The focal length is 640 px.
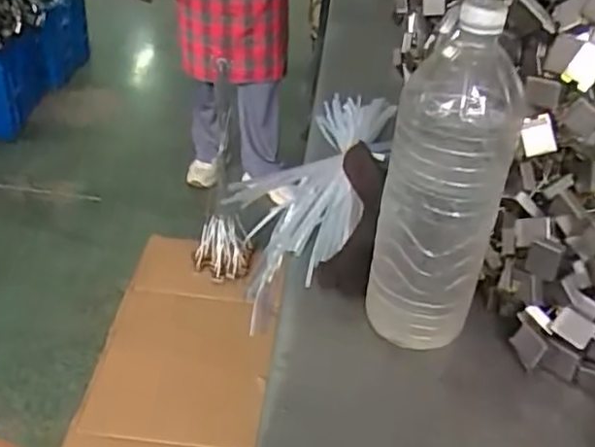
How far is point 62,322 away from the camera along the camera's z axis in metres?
1.63

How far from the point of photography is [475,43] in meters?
0.47

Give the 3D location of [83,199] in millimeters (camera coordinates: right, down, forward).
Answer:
(-673, -75, 2013)

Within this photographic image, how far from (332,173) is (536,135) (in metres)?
0.30

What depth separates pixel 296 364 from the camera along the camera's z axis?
1.957 ft

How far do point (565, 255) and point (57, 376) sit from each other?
4.076 ft

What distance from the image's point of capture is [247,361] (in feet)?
5.01

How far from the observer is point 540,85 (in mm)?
564

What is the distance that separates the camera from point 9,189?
2.07 meters

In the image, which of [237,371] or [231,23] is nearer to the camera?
[237,371]

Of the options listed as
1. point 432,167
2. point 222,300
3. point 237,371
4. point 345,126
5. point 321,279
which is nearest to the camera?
point 432,167

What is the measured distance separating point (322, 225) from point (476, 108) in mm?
272

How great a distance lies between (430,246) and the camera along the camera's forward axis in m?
0.54

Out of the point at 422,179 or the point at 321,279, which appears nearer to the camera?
the point at 422,179

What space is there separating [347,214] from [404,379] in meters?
0.22

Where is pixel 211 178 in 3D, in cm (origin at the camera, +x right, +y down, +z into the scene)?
(-27.8, -14.5, 205.5)

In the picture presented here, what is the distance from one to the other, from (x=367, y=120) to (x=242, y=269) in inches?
32.71

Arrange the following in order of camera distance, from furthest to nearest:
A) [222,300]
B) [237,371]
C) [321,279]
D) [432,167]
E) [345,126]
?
[222,300] > [237,371] > [345,126] > [321,279] > [432,167]

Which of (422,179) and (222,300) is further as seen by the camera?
(222,300)

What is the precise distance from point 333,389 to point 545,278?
21.0cm

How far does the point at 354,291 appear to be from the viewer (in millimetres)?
663

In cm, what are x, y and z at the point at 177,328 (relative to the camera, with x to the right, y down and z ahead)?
(-31.0, 27.1, 165.7)

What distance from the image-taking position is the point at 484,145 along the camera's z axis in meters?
0.48
